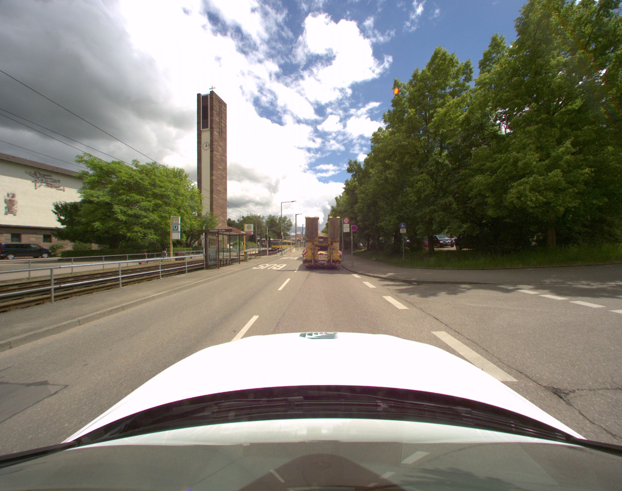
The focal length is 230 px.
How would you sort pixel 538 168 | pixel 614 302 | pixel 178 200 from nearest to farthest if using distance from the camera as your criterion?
pixel 614 302 → pixel 538 168 → pixel 178 200

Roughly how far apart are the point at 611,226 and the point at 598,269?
6.03 metres

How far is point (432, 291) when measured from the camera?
297 inches

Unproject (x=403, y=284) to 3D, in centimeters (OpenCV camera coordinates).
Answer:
(362, 163, 958)

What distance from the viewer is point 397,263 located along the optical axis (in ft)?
55.6

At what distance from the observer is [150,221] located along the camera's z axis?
22737 millimetres

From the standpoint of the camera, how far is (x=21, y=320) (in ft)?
14.5

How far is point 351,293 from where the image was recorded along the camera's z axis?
7.59 m

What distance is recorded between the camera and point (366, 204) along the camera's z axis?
17785 millimetres

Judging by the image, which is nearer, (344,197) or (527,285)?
(527,285)

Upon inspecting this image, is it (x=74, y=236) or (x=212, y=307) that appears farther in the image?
(x=74, y=236)

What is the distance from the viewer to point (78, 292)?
7955 millimetres

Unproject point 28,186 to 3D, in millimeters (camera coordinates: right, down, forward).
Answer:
(-44811, -8866, 36340)

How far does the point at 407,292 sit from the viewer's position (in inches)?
299

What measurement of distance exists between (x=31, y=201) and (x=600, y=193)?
204ft

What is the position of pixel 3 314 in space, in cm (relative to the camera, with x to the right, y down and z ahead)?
(-731, 163, 546)

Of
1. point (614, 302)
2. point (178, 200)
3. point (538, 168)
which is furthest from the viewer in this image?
point (178, 200)

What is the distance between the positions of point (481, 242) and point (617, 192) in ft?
18.2

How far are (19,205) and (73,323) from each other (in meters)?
51.4

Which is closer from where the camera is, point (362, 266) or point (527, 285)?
point (527, 285)

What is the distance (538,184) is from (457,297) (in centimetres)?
573

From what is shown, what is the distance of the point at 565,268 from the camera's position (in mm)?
8974

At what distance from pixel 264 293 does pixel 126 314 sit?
353 centimetres
